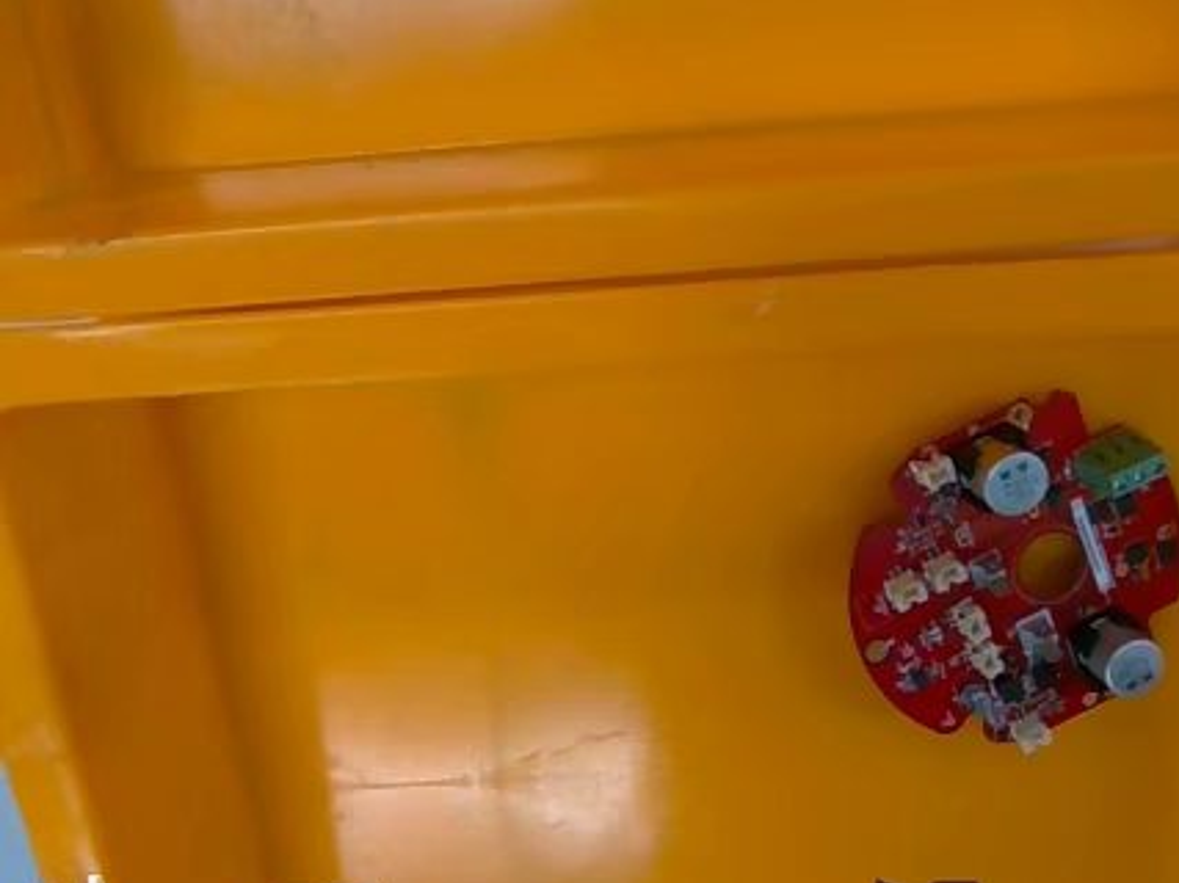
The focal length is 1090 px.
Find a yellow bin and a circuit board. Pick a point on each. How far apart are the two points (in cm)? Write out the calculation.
Yellow bin: at (481, 194), depth ≈ 20.7 cm
Circuit board: at (951, 611), depth ≈ 27.4 cm
Difference in the image plane ≈ 14.3 cm
Depth difference = 27.4 − 20.7 = 6.7 cm
Total distance = √(difference in the image plane² + depth difference²) = √(14.3² + 6.7²) = 15.8 cm
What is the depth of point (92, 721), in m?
0.243
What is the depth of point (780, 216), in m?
0.193
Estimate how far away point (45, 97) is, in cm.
23.5
